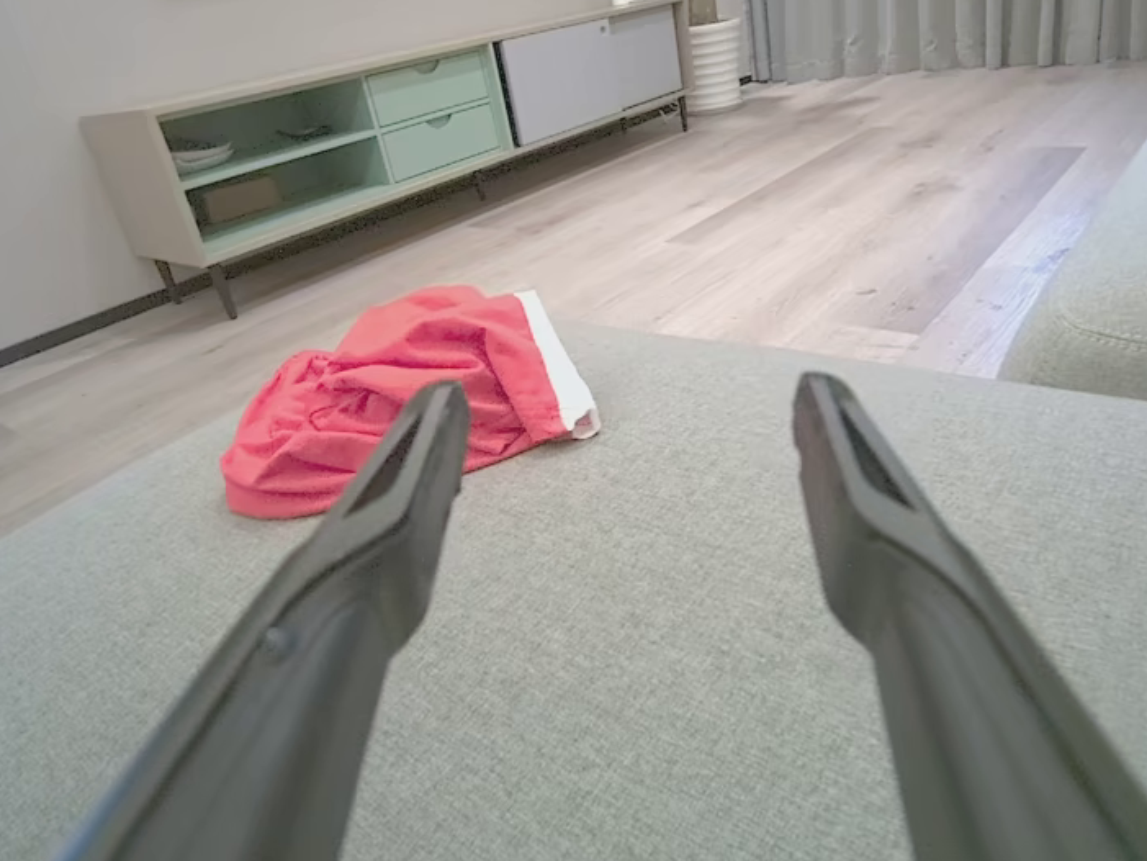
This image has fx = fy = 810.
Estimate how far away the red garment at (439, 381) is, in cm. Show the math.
Actual size ≈ 17.8 cm
Endpoints: (234, 443), (560, 346)
Size in the image = sqrt((560 - 234)^2 + (443 - 346)^2) = 340 px
Distance from the camera = focal length * actual size / size in the image = 810 * 17.8 / 340 = 42.4 cm
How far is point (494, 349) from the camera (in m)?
0.42
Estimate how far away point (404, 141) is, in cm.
218.3
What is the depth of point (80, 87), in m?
1.90
